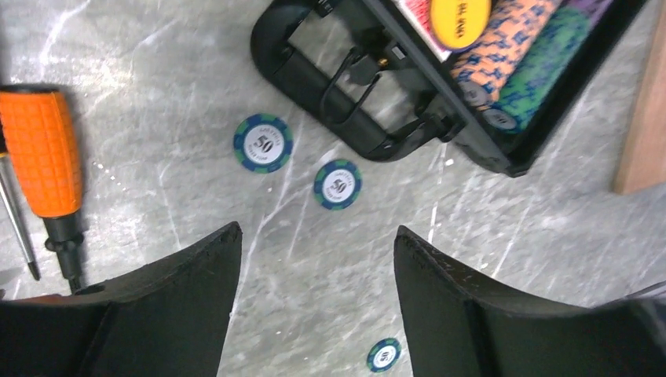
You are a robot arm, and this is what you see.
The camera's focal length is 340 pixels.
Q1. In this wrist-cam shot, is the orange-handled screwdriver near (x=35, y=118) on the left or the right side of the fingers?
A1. For the orange-handled screwdriver near (x=35, y=118), it's left.

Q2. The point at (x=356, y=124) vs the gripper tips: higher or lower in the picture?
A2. In the picture, the point at (x=356, y=124) appears higher than the gripper tips.

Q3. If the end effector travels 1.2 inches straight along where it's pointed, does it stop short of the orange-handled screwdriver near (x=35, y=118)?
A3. yes

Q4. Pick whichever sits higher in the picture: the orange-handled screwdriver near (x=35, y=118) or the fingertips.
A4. The orange-handled screwdriver near (x=35, y=118) is higher in the picture.

